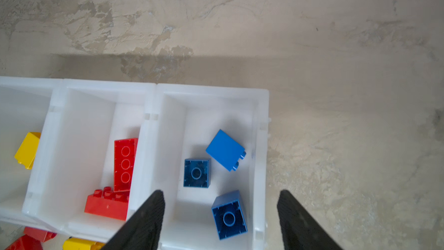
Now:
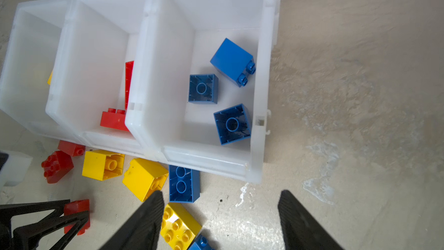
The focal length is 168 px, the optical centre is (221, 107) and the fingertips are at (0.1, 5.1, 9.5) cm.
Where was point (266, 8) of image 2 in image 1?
[260, 131]
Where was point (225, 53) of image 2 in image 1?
[220, 145]
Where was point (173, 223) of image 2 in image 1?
out of view
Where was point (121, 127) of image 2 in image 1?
[109, 215]
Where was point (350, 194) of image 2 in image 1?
out of view
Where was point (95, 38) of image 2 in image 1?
[82, 119]
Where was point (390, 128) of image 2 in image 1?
[354, 208]
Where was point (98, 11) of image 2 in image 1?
[88, 94]
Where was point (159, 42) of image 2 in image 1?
[158, 142]
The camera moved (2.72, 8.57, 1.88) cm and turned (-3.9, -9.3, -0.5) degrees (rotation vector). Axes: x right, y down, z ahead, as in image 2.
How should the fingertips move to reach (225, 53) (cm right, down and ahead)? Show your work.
In image 1: (220, 145)
Lens distortion: small, but non-square pixels can throw off triangulation
Estimated depth ≈ 19.1 cm
Right of the camera ≈ 0.5 cm
Down from the camera ≈ -5.7 cm
From the fingertips = (right, down, depth) - fingertips = (0.5, -5.7, 19.1) - (0.1, 5.1, 9.5) = (0.4, -10.8, 9.6) cm
Is that point where the fingertips would close? no
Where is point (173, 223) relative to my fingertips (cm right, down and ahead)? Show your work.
In image 1: out of view, so can't triangulate
Estimated depth ≈ 19.7 cm
Right of the camera ≈ -5.6 cm
Down from the camera ≈ 12.7 cm
From the fingertips = (right, down, depth) - fingertips = (-5.6, 12.7, 19.7) - (0.1, 5.1, 9.5) = (-5.7, 7.6, 10.2) cm
Is that point where the fingertips would close? no
